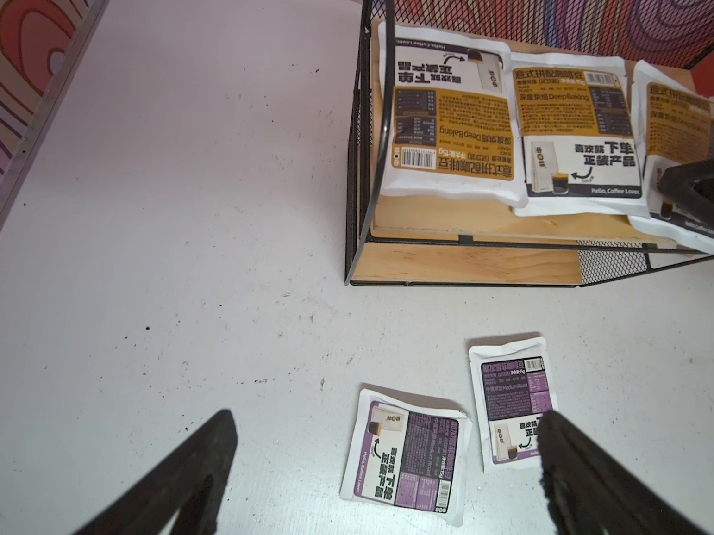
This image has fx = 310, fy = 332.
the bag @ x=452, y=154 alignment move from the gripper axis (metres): right 0.04, up 0.05
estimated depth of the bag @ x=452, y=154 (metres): 0.19
